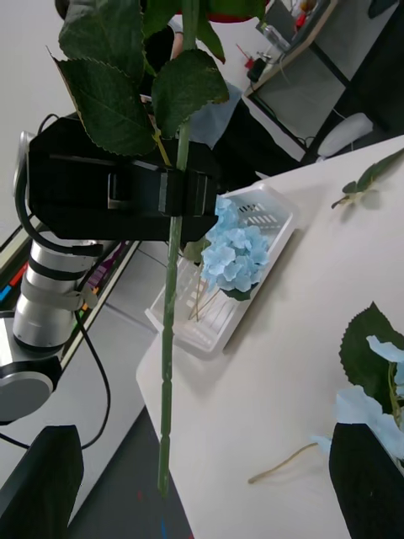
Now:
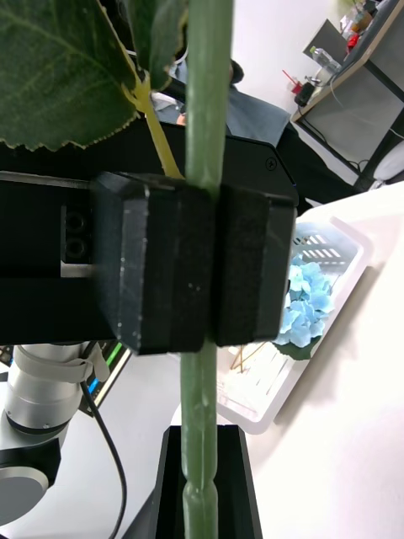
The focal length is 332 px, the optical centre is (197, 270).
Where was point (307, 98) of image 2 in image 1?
[259, 74]
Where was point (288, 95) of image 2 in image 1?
[241, 70]
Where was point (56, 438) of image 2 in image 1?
[56, 355]
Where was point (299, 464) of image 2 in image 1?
[241, 378]
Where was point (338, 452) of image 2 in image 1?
[268, 364]
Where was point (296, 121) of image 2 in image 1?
[248, 96]
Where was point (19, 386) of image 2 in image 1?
[27, 312]
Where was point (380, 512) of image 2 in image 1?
[291, 393]
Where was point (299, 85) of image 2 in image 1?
[251, 60]
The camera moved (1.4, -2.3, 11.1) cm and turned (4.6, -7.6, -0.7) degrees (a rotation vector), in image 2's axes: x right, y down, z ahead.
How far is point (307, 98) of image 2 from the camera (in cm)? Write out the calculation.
Match in image 1: (259, 74)
Lens distortion: small
Without the rotation = (259, 74) rotated by (-4.6, 7.6, 0.7) degrees = (305, 104)
Shift in y = 104 - 98 = 6 px, too small to triangulate
Depth: about 220.0 cm
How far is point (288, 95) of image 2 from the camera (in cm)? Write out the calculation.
Match in image 1: (241, 70)
Lens distortion: small
Without the rotation = (241, 70) rotated by (-4.6, 7.6, 0.7) degrees = (286, 101)
Shift in y = 101 - 95 = 6 px, too small to triangulate
Depth: about 239.1 cm
